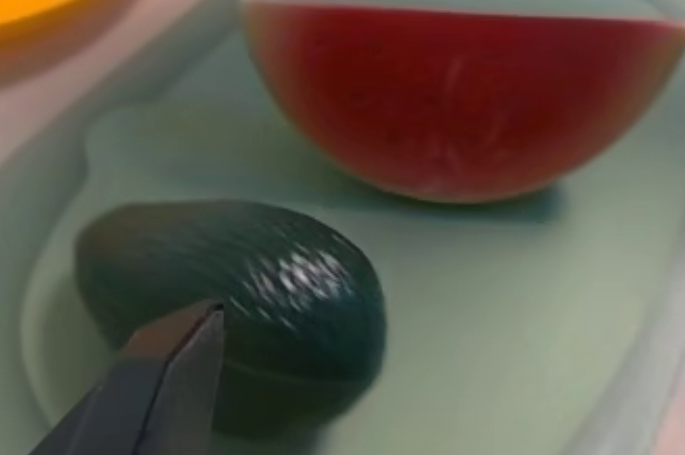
How do the dark green avocado and the watermelon at (447, 107) compare, which is closer to the camera? Use a full sentence.
Answer: In this photo, of the dark green avocado and the watermelon at (447, 107), the one closer to the camera is the dark green avocado.
Longest visible extent of the watermelon at (447, 107)? Round it. Use a full sentence.
Answer: From one end to the other, the watermelon at (447, 107) is roughly 4 in.
